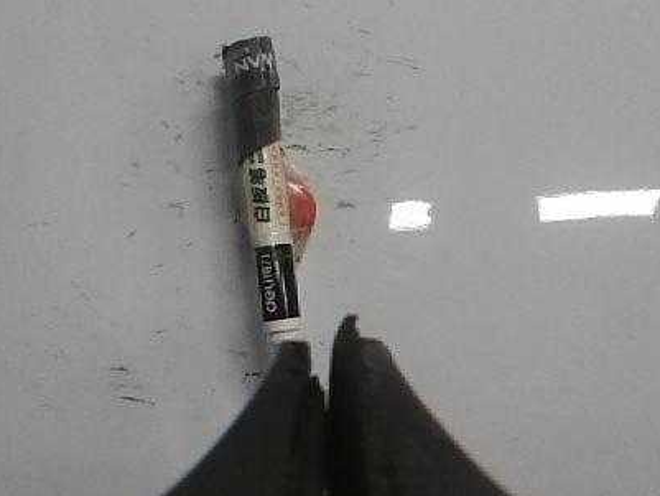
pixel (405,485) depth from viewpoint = 7.7 centimeters.
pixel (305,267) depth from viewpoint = 32.9 centimeters.
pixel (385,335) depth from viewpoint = 32.9 centimeters.
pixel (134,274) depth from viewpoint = 32.9 centimeters.
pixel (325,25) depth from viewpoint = 33.2 centimeters.
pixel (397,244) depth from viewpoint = 33.0 centimeters.
